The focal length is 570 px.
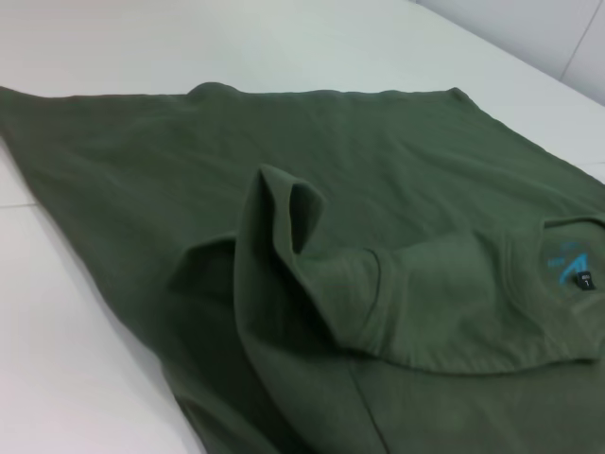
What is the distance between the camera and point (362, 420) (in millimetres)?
256

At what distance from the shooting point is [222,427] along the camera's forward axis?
0.776 ft

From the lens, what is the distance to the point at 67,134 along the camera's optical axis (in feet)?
1.296

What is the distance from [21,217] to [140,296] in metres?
0.088

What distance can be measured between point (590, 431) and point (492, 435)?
0.192 ft

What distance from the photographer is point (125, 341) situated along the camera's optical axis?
262 mm

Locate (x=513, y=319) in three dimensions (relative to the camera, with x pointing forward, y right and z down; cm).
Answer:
(35.2, 13.2, 5.3)

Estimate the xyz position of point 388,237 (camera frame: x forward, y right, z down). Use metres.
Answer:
(0.392, 0.062, 0.004)

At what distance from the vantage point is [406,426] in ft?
0.857

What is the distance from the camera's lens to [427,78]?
753 mm

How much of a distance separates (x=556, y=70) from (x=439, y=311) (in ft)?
2.587

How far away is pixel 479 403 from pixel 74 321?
7.77 inches

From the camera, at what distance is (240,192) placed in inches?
15.45

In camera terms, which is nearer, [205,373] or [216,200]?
[205,373]

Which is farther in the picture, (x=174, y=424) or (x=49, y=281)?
(x=49, y=281)

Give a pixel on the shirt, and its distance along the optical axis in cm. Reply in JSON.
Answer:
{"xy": [378, 189], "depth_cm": 44.8}

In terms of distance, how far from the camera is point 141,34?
60.5cm

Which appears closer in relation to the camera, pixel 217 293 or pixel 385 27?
pixel 217 293
